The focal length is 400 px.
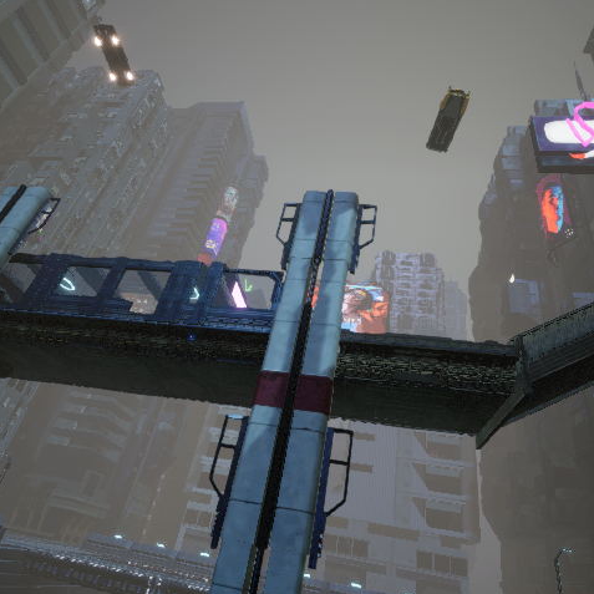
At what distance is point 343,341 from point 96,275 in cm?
1313

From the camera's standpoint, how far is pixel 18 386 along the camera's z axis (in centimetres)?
4859

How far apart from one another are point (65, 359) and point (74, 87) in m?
75.8

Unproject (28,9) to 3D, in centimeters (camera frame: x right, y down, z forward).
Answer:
(-3335, -3519, 5347)

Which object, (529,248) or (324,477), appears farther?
(529,248)

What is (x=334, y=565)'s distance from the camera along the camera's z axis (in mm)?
62459

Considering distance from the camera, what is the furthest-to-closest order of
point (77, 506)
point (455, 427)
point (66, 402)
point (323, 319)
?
1. point (66, 402)
2. point (77, 506)
3. point (455, 427)
4. point (323, 319)

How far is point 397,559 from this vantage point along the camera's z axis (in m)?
61.9

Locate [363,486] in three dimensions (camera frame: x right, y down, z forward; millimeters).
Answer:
(12093, 34818, 69503)

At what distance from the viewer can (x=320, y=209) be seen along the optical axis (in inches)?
613

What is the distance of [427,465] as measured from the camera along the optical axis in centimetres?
7089

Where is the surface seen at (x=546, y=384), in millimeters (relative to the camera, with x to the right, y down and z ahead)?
(8390, 2997, 13179)

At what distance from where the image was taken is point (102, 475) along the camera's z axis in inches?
2547

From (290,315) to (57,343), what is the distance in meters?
9.49

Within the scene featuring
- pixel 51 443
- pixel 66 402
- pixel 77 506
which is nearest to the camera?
pixel 77 506

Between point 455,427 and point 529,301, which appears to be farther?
point 529,301

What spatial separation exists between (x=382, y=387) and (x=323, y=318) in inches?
131

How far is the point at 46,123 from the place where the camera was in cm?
7080

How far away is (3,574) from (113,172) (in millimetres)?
57207

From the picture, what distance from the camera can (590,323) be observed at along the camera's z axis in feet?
43.5

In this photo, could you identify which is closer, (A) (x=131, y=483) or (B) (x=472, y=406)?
(B) (x=472, y=406)

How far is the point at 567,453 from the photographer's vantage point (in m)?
47.5

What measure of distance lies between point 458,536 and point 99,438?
62.5m
